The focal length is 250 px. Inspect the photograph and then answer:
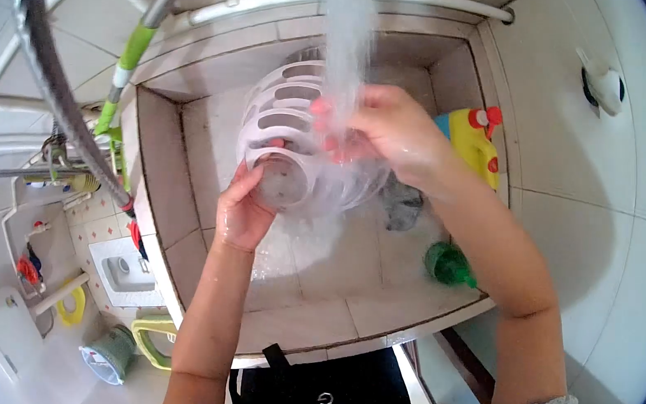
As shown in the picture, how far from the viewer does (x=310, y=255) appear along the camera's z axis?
561 mm

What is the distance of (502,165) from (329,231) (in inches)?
15.58

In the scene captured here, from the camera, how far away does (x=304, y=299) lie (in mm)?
573

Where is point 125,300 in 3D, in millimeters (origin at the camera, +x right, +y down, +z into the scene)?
(-1090, 553, 1000)

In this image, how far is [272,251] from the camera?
0.552 meters

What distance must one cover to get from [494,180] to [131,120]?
0.605 meters

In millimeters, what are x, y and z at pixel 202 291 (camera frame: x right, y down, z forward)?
(-145, 109, 266)

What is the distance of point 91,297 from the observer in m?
0.965

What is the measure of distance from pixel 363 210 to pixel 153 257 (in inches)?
17.07

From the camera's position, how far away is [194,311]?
25.4 centimetres

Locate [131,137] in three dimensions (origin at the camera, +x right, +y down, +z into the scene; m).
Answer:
(-0.317, -0.108, 0.322)

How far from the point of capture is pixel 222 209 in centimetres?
27.5

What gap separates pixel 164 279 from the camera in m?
0.362

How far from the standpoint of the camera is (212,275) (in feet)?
0.892

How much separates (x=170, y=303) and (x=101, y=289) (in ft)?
4.045

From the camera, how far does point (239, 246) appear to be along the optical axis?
286mm
